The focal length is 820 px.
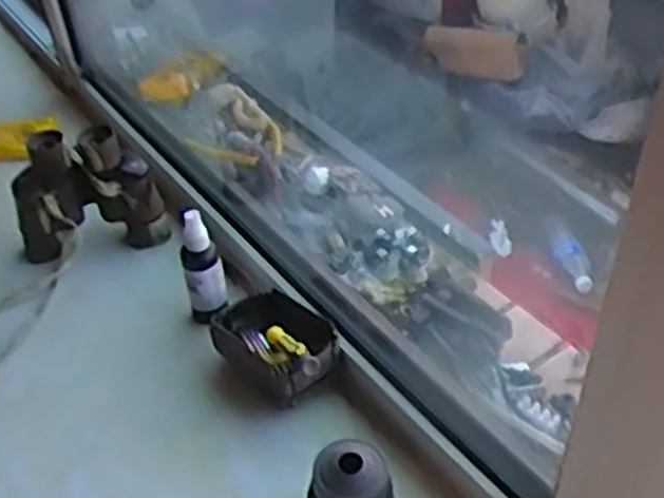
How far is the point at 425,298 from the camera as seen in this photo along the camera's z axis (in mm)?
778

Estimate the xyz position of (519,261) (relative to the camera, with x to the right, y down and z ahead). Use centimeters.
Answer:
(44.2, 2.9, 194.0)

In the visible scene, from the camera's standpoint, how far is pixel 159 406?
793 millimetres

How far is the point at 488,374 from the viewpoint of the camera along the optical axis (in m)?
0.74

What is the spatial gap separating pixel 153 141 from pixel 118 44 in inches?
10.53

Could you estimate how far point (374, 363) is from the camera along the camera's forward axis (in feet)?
2.53

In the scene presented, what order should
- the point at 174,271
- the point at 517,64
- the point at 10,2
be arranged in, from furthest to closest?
the point at 517,64
the point at 10,2
the point at 174,271

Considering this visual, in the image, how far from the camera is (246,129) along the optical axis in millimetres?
1056

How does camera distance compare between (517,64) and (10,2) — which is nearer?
(10,2)

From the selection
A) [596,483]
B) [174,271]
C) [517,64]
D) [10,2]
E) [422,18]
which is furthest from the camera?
[422,18]

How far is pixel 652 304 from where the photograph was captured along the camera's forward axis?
40.8cm

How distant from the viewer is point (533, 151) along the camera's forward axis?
1.86 meters

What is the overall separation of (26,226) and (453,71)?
128.1cm

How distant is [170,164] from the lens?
1.04 m

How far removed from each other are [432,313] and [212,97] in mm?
515

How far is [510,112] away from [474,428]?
121.3 cm

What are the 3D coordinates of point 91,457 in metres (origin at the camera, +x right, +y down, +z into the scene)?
(-0.216, 0.187, 0.739)

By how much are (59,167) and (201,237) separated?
0.22 metres

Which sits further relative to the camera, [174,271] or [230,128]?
[230,128]

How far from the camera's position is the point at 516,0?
6.741 ft

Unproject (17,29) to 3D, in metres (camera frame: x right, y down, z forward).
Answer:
(-0.513, -0.359, 1.341)

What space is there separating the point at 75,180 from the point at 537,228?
1265mm
